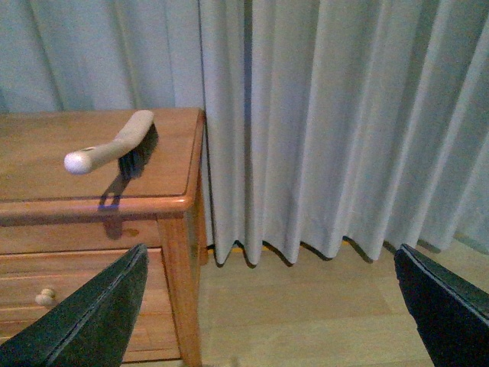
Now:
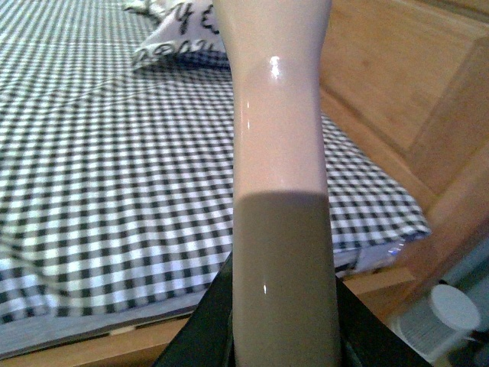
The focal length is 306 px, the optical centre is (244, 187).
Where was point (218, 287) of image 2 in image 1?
on the gripper
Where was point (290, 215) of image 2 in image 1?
moved
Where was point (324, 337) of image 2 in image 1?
moved
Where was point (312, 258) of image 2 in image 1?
moved
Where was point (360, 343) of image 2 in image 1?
on the gripper
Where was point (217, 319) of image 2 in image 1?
on the gripper
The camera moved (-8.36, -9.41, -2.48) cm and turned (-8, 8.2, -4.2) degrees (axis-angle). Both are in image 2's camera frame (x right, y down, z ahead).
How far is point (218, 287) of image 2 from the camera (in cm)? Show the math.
Same point in image 1: it moves with the camera, so can't triangulate
Estimated depth ≈ 8.1 cm
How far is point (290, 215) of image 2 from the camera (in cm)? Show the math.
Same point in image 1: it moved, so can't triangulate
Estimated depth ≈ 7.2 cm
